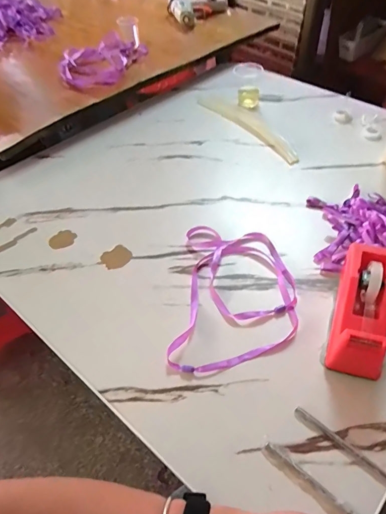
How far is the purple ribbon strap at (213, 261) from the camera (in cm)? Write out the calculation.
Edges: (205, 226), (205, 376)
True span ≈ 20.1 cm
Span in the image = 376 - 226 = 150 px
Focal length ≈ 340 px
Depth = focal length × true span / span in the image = 340 × 20.1 / 150 = 45.6 cm
